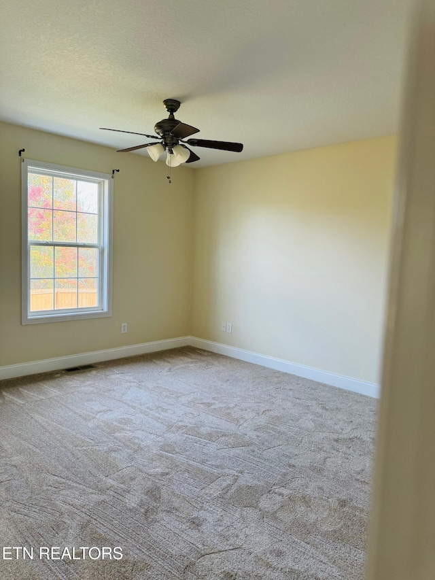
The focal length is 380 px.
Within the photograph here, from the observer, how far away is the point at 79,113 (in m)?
3.36

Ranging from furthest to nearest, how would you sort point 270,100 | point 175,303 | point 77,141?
point 175,303
point 77,141
point 270,100

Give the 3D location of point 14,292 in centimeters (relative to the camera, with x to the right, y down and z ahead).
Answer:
(-204, 2, 385)

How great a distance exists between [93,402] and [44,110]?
2594mm

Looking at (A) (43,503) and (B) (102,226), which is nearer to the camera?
(A) (43,503)

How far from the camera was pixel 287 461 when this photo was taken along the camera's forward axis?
255 cm

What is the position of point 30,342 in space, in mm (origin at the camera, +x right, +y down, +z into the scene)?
(-1964, 551, 4023)

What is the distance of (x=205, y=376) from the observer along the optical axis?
167 inches

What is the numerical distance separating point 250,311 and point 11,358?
2.75m

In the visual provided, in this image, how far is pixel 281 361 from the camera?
458cm

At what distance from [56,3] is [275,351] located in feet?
12.5

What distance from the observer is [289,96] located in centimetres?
284

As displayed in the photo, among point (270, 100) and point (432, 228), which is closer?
point (432, 228)

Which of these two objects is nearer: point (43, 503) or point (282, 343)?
point (43, 503)

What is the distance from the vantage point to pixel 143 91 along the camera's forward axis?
285 centimetres

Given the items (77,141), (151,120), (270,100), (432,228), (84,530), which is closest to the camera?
(432,228)

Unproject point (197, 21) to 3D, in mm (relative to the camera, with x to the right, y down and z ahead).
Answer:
(-104, -1397, 1989)

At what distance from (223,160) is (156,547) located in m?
4.26

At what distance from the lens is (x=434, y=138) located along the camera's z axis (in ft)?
0.88

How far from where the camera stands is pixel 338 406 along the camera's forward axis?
3.54 m

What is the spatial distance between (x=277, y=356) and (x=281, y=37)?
3.37 metres

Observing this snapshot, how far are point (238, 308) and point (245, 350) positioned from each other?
21.9 inches

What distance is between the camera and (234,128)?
11.9ft
